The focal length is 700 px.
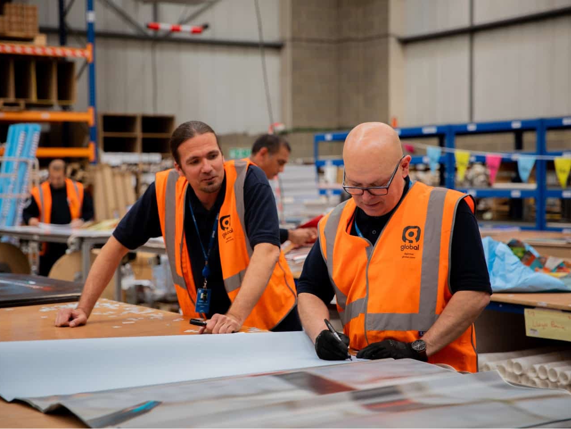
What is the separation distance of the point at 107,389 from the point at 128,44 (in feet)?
49.7

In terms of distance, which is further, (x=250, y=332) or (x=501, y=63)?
(x=501, y=63)

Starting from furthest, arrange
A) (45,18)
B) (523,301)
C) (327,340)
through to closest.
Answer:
(45,18)
(523,301)
(327,340)

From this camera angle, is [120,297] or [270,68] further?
[270,68]

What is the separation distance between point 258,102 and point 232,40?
5.25ft

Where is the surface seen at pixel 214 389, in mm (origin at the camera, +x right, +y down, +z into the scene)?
(-161, 397, 1591)

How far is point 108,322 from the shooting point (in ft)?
9.15

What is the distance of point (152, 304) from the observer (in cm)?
772

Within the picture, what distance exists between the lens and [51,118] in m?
11.6

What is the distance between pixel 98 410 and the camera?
4.80 feet

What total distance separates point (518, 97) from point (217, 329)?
13840mm

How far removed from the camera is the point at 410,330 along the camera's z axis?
2.35 metres

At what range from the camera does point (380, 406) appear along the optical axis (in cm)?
145

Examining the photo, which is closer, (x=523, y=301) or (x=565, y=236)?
(x=523, y=301)

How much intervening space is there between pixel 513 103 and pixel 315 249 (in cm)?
1354

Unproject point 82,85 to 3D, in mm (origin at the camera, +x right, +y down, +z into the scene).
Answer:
(-4390, -2779, 15215)

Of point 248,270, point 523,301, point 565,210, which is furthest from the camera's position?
point 565,210

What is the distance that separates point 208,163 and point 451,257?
1096mm

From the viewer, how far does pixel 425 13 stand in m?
16.3

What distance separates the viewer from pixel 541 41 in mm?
14425

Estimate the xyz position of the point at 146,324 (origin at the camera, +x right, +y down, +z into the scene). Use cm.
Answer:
(-53, 42, 271)

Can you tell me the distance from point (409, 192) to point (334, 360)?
0.69 meters

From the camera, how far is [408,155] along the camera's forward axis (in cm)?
233
